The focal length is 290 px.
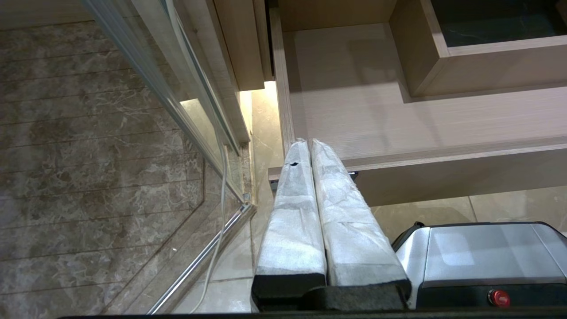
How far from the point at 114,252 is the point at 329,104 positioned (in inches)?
24.47

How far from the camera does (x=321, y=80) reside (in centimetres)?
58.2

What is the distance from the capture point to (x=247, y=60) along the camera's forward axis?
0.552 m

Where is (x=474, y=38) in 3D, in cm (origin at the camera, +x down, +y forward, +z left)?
(-29.9, 65.1, -45.7)

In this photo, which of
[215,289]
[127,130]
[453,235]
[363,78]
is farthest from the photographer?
[127,130]

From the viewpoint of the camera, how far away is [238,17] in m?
0.457

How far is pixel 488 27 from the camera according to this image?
66.1 centimetres

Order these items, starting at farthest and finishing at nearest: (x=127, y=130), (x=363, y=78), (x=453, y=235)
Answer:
(x=127, y=130)
(x=363, y=78)
(x=453, y=235)

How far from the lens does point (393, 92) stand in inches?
22.38

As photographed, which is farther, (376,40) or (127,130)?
(127,130)

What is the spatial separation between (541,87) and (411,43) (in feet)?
0.946

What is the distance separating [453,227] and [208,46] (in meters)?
0.508

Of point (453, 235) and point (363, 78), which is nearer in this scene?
point (453, 235)

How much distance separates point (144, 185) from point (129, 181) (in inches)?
1.78

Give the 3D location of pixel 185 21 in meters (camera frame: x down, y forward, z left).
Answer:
(-0.187, 0.366, 0.121)

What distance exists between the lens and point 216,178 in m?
0.786

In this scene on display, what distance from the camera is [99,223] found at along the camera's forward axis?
72.8 centimetres

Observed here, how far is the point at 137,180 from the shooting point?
0.771m

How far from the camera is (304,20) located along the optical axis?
598 millimetres

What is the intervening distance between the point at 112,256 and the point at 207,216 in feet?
0.798

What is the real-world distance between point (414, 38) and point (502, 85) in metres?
0.210

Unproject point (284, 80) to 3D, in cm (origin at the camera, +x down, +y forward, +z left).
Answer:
(-13.2, 44.0, -0.7)

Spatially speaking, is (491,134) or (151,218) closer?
(491,134)
